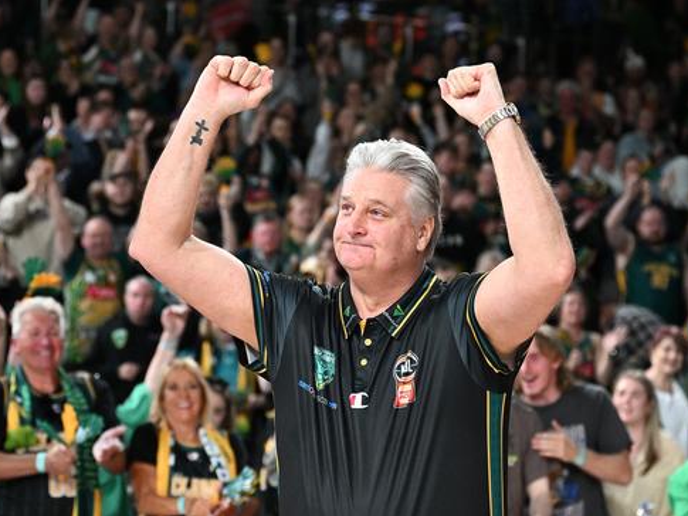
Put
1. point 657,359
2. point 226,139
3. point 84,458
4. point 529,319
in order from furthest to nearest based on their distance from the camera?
point 226,139 > point 657,359 > point 84,458 > point 529,319

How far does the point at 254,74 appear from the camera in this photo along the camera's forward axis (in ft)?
21.9

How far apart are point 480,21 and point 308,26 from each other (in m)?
2.75

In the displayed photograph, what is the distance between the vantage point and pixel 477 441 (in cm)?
641

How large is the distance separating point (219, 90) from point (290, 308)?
20.8 inches

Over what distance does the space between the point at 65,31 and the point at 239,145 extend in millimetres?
2634

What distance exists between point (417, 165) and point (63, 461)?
21.3 feet

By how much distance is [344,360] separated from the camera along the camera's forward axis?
262 inches

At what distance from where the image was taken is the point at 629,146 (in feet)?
93.9

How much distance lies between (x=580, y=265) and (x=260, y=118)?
3.96 metres

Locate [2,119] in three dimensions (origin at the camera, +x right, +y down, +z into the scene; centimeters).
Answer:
(-253, -102, 2246)

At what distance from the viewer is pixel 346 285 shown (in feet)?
22.7

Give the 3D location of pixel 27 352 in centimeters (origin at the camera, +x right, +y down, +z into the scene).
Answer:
(-138, 41, 1328)

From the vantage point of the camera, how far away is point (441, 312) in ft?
21.5

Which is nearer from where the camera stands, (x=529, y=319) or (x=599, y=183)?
(x=529, y=319)

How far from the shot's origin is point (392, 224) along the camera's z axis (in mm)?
6547

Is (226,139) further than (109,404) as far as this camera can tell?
Yes

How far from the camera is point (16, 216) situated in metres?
19.3

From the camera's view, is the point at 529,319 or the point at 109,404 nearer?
the point at 529,319

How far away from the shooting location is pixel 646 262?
895 inches

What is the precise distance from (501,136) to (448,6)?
27.6 m

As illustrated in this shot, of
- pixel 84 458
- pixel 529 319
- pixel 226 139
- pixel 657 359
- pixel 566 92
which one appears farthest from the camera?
pixel 566 92

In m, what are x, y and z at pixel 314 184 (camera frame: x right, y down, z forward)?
(-0.22, -0.55, 22.73)
